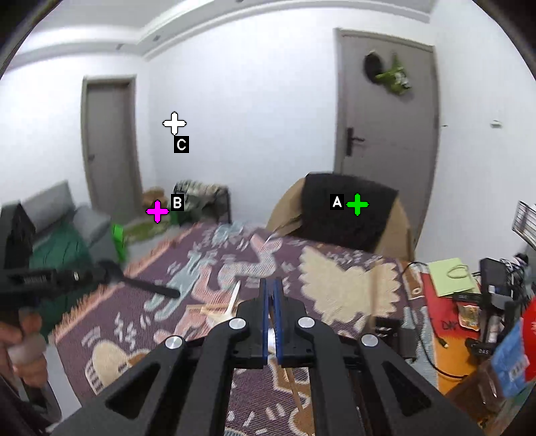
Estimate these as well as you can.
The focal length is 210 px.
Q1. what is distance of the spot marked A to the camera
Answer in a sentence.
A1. Seen from the camera, the spot marked A lies at a depth of 2 feet.

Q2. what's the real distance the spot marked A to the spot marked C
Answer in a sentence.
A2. The distance separating the spot marked A and the spot marked C is roughly 7 feet.

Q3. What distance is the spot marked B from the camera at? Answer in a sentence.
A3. From the viewpoint of this photo, the spot marked B is 8 feet away.

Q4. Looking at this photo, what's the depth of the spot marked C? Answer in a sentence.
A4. The camera's distance to the spot marked C comes out to 6 feet.

